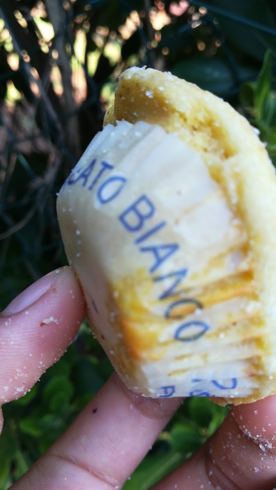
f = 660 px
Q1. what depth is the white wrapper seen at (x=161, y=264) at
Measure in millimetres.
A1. 120

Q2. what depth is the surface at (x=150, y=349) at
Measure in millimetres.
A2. 122

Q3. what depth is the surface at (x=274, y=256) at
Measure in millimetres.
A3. 120

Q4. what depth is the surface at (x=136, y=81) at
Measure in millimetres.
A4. 127

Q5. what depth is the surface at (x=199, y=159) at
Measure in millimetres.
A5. 121

